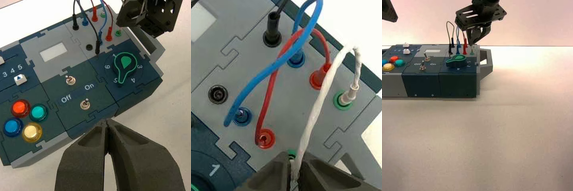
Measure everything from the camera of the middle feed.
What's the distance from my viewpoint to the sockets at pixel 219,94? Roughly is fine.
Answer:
Approximately 18 cm.
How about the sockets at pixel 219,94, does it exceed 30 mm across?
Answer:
No
